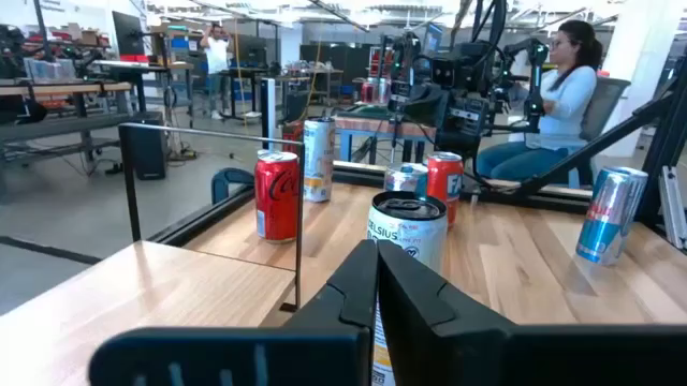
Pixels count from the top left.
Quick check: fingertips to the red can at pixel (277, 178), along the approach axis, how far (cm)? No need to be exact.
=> 35 centimeters.
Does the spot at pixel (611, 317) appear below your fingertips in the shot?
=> Yes.
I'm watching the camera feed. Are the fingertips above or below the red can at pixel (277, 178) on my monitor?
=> Below.
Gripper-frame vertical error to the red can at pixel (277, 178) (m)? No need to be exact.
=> Down by 0.08 meters.
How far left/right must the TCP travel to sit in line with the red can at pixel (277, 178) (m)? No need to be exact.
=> Left by 0.10 meters.
